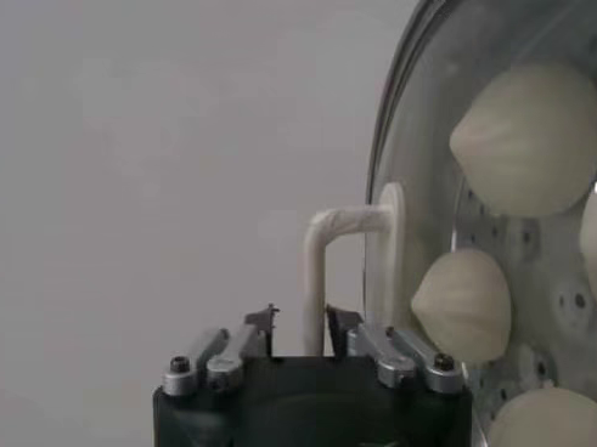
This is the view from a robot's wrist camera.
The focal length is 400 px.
1. What is the distance between the camera and pixel <63, 328>?
A. 11 inches
B. 19 inches
B
2. i need the depth for pixel <57, 375>
A. 18 inches
B. 11 inches
A
3. Need to know the nearer one: pixel <147, 40> or pixel <119, 399>.
A. pixel <119, 399>
B. pixel <147, 40>
A
